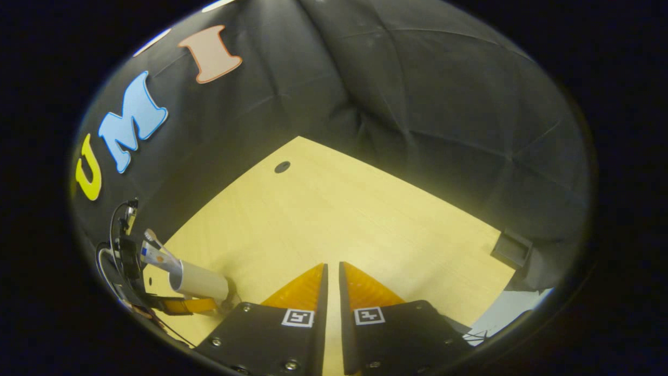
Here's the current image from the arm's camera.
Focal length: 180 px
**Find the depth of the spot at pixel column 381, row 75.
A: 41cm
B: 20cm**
A: 41cm

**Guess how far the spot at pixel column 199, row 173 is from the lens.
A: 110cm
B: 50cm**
B: 50cm

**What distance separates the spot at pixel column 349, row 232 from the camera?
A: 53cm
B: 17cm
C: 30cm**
C: 30cm

